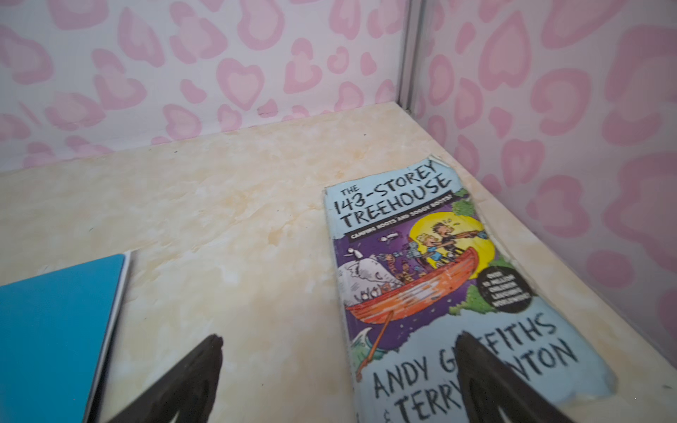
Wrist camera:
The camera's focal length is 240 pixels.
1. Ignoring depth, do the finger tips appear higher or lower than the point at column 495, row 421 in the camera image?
Higher
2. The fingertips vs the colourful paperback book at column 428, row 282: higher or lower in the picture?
Lower
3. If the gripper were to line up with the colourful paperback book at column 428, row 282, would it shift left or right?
Right
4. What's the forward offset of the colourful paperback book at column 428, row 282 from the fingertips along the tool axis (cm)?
6.7cm
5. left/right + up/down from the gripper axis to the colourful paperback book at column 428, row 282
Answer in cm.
6.7cm right and 3.0cm down
